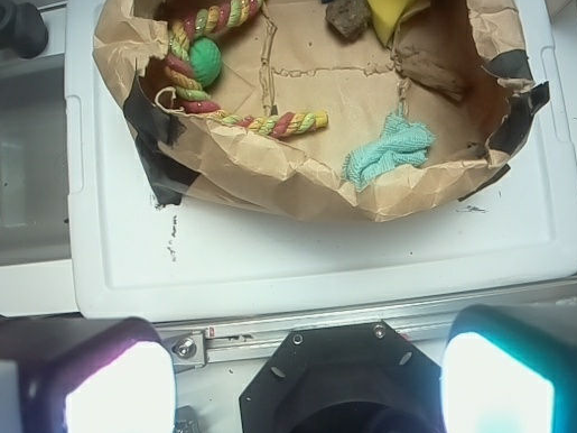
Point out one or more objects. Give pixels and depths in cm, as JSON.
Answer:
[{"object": "blue cloth", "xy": [389, 154], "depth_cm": 26.6}]

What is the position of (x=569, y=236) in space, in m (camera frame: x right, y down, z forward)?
(0.234, 0.017, 0.291)

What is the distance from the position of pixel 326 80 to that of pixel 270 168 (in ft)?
0.485

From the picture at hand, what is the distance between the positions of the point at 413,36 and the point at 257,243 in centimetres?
21.3

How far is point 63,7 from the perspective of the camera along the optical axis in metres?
0.315

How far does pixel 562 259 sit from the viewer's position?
29.0 cm

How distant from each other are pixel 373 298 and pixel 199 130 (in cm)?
18.7

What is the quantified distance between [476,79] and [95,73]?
0.312 m

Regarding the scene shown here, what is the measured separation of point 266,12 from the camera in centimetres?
30.7

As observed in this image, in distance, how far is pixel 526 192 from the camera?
0.294m

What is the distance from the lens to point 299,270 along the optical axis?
11.55 inches

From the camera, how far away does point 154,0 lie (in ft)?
0.719

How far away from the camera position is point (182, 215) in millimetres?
297

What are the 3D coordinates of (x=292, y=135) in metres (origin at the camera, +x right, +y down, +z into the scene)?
(0.003, -0.066, 0.298)

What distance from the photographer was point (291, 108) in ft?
0.985
